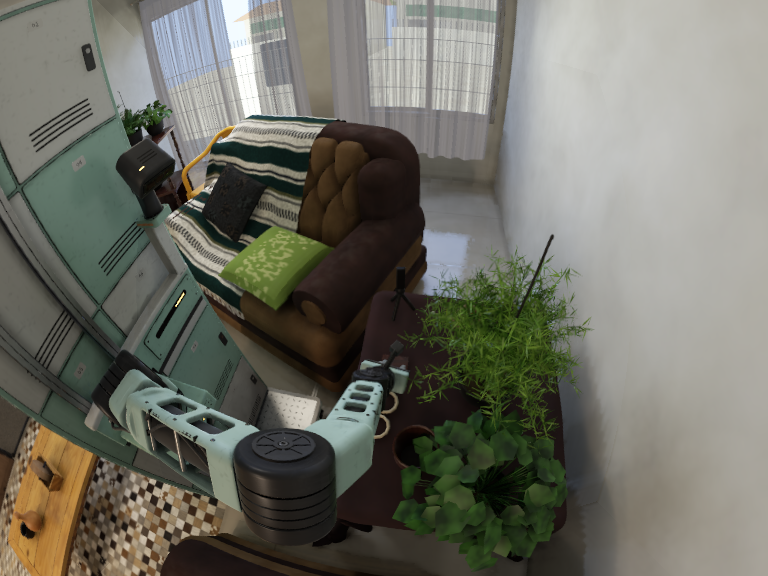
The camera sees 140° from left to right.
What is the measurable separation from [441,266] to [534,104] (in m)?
1.226

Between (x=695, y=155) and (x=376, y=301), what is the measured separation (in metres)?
0.989

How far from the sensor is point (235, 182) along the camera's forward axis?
1548 mm

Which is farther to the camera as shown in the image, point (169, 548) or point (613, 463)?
point (169, 548)

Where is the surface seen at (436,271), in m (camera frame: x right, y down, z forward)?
(0.344, -0.108, 2.044)

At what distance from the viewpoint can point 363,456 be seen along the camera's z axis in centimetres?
34.4

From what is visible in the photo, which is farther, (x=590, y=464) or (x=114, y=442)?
(x=590, y=464)

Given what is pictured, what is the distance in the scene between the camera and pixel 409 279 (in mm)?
1752

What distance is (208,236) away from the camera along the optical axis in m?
1.640

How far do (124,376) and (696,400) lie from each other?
1.065 meters

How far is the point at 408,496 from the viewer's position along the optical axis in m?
0.541

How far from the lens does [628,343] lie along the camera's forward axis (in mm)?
686

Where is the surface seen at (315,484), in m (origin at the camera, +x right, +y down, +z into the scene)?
(-0.060, 0.172, 0.234)

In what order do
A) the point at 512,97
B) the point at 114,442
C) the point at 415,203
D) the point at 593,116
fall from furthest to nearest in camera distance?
the point at 512,97 → the point at 415,203 → the point at 593,116 → the point at 114,442

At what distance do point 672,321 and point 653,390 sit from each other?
0.572 ft

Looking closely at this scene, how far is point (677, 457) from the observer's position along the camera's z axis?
39.1 cm

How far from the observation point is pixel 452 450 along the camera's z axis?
1.791 ft

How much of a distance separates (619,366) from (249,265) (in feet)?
4.684

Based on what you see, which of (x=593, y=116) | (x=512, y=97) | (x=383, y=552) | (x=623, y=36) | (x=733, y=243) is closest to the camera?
(x=733, y=243)

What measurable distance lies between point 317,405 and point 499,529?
1017 mm

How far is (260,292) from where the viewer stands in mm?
1229

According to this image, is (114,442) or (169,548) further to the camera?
(169,548)

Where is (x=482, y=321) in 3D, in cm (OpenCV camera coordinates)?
(17.8, 6.0, 54.7)
